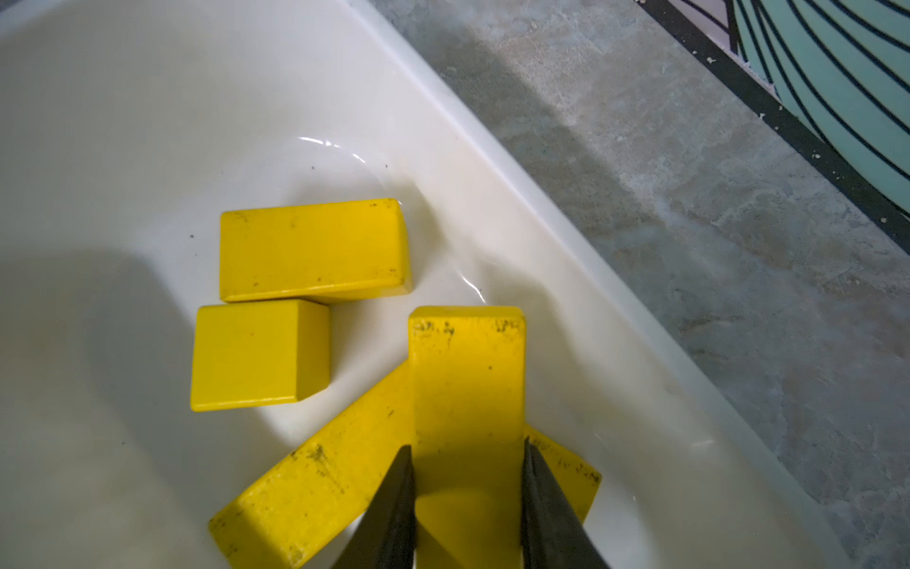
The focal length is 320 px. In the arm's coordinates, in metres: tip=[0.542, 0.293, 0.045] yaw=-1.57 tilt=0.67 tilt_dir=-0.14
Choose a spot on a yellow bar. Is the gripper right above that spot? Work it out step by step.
Yellow bar: pixel (468, 375)
Where the gripper would land: (464, 463)
Offset right in the picture ≈ -0.001 m
Offset up in the picture ≈ 0.025 m
Picture right, in the arm's axes = (cos(yaw), sin(yaw)) = (cos(-1.57), sin(-1.57)) = (0.001, -1.000)
Picture up, in the arm's axes = (-sin(yaw), cos(yaw)) = (1.000, 0.001)
Move = offset right × picture right + offset up × picture up = -0.001 × (0.001, -1.000) + 0.025 × (1.000, 0.001) = (0.025, 0.001) m
Goal = tip + move = (0.542, 0.293) + (0.025, 0.001) = (0.567, 0.294) m
Distance to move = √(0.025² + 0.001²) = 0.025 m
Lined up (within 0.02 m)? 0.025 ≥ 0.02, so no
